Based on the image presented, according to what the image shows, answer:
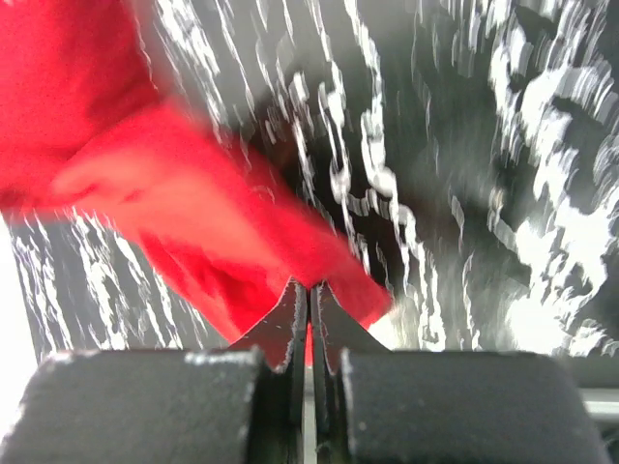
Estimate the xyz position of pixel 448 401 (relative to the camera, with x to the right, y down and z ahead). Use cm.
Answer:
(1.1, 1.4, 3.2)

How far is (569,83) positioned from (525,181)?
3.19 inches

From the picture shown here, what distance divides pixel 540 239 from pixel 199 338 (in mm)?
410

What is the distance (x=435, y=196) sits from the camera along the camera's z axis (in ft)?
1.149

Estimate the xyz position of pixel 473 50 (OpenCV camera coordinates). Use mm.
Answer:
(139, -161, 326)

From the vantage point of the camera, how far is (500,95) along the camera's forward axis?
32.0 cm

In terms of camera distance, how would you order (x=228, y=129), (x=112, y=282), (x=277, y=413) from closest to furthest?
(x=277, y=413) < (x=228, y=129) < (x=112, y=282)

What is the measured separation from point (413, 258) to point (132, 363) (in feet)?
1.145

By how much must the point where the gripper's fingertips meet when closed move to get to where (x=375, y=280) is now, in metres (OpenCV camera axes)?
(0.065, 0.026, 0.233)

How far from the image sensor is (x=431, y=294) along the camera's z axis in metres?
0.359

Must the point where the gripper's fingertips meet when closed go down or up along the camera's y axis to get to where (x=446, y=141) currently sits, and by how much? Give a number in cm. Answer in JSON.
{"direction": "up", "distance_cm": 10.5}

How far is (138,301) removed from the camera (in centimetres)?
55.0

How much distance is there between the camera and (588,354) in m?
0.305

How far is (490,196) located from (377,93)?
14.5 cm

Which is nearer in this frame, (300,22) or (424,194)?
(424,194)

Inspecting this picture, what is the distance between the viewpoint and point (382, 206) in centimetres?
37.4

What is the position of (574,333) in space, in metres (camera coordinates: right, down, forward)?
(0.215, 0.080, 0.308)

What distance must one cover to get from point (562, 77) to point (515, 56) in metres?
0.040

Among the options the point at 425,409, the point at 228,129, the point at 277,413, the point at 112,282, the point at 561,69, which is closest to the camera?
the point at 425,409

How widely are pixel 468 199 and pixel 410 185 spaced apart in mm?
54

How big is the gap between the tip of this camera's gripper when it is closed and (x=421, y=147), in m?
0.250

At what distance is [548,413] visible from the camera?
3.1 cm

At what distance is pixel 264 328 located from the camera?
0.094 meters

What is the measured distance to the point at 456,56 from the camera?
13.11 inches

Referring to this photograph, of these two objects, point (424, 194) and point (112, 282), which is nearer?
point (424, 194)

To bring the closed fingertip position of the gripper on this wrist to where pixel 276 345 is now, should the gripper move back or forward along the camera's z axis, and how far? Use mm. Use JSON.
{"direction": "back", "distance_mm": 67}

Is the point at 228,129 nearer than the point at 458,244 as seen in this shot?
No
